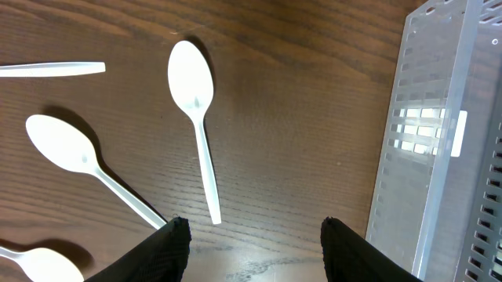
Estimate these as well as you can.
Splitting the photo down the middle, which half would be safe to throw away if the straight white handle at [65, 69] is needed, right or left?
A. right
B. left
A
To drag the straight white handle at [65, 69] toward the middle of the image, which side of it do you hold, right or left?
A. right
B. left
A
